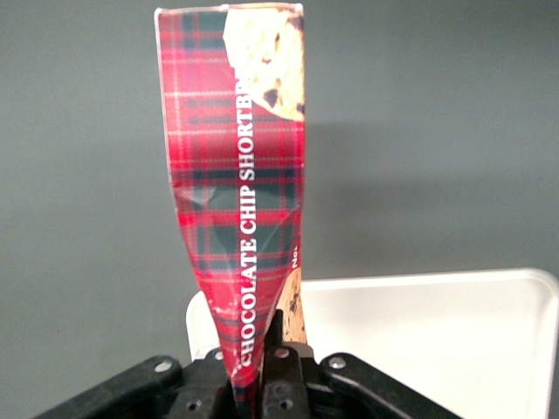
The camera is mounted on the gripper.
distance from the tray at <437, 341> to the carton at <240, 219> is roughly 34 cm
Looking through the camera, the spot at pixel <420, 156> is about 32 cm away.
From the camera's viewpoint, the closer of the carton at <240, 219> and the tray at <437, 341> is the carton.
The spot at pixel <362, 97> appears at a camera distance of 31 cm.
